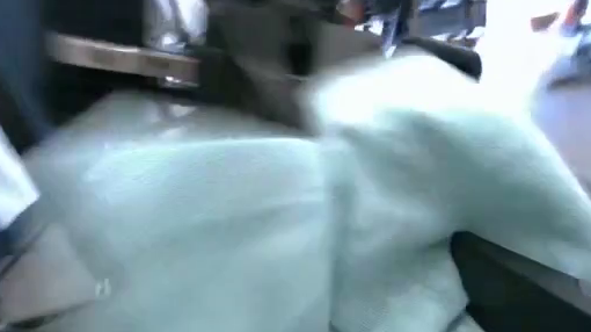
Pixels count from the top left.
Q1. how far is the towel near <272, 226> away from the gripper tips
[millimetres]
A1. About 34 millimeters.

